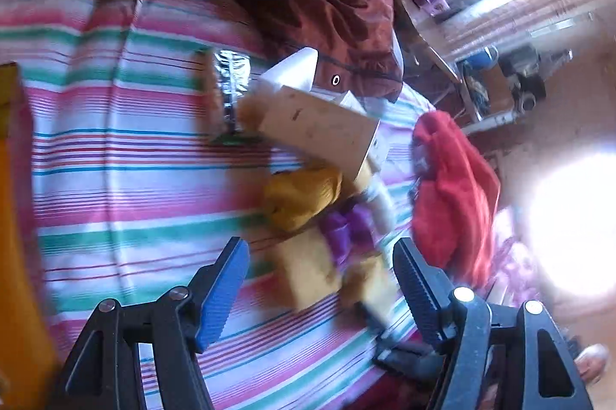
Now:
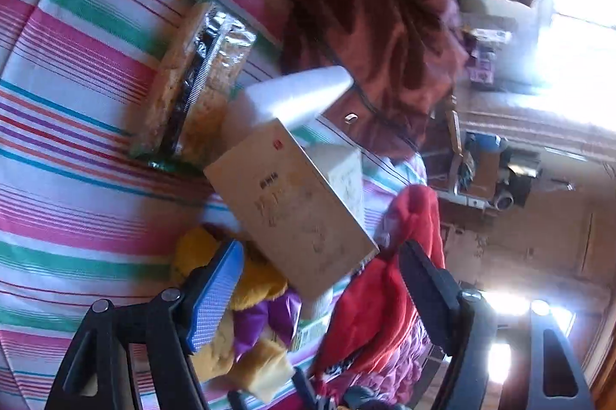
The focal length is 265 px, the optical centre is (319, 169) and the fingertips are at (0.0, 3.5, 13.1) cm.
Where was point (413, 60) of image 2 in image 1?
[351, 21]
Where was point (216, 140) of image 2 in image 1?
[257, 117]
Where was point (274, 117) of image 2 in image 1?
[282, 84]
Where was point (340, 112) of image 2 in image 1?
[326, 79]
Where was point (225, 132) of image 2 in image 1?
[259, 109]
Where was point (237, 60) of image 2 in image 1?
[246, 71]
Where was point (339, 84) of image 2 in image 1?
[310, 56]
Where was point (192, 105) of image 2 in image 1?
[234, 102]
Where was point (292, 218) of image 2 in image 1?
[320, 127]
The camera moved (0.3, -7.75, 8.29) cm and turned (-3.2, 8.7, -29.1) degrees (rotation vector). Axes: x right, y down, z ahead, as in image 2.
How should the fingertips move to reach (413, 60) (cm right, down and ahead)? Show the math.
Same point in image 1: (351, 21)
Lens distortion: too large to triangulate
Depth by eye ≈ 23.1 cm
Right of the camera ≈ 9.1 cm
Down from the camera ≈ -10.7 cm
Offset = (right, down, depth) - fingertips = (9.1, -10.7, 23.1) - (0.0, 3.5, 13.1) = (9.1, -14.2, 10.0) cm
Between the fingers? no
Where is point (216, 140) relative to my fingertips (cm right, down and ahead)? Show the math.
Same point in image 1: (257, 117)
Lens distortion: small
Without the rotation = (257, 117) rotated by (3.2, -8.7, 29.1) degrees = (253, 64)
Parallax in y = 64 - 140 = -76 px
Pixels from centre = 64 - 169 = -105 px
Depth = (focal length × move down - pixels from centre × move ahead) / parallax = (265 × (-7.75) - (-105) × 8.29) / (-76) = (-2053.75 - (-870.45)) / (-76) = -1183.3 / (-76) = 15.6 cm
Right of the camera ≈ -6.4 cm
Down from the camera ≈ -1.9 cm
Offset = (right, down, depth) - fingertips = (-6.4, -1.9, 15.6) - (0.0, 3.5, 13.1) = (-6.4, -5.4, 2.5) cm
Between the fingers? no
